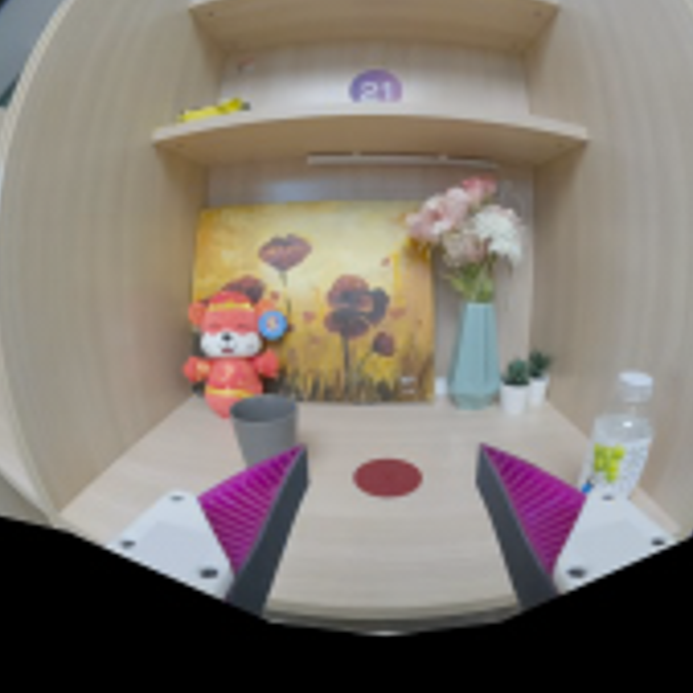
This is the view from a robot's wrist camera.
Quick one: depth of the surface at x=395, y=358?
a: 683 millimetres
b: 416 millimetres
a: 683 millimetres
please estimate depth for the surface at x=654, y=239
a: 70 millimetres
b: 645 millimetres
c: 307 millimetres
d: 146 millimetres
c: 307 millimetres
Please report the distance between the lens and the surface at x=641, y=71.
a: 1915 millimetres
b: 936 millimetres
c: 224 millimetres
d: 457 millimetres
c: 224 millimetres
